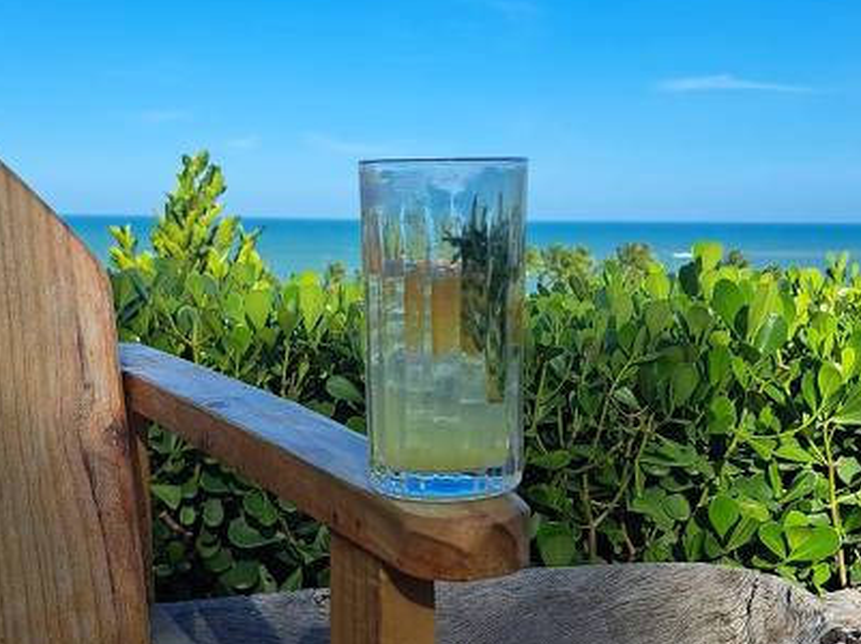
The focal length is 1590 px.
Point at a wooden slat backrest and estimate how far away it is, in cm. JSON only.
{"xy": [39, 443], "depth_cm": 101.3}
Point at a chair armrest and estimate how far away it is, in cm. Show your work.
Pixel: (323, 471)
Edges: (121, 363), (512, 569)
Apparent span = sqrt((512 - 121)^2 + (569 - 363)^2) = 442 px
Actual span ≈ 22.6 cm
Distance from the camera = focal length * actual span / apparent span = 1590 * 22.6 / 442 = 81.3 cm
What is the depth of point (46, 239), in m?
1.016
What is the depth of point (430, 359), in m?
0.759
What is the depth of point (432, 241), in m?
0.753
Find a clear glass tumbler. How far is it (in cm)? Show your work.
Pixel: (443, 325)
Edges: (443, 162), (443, 496)
Apparent span = 496 - 162 = 334 px
Actual span ≈ 16.0 cm
Distance from the camera = focal length * actual span / apparent span = 1590 * 16.0 / 334 = 76.2 cm
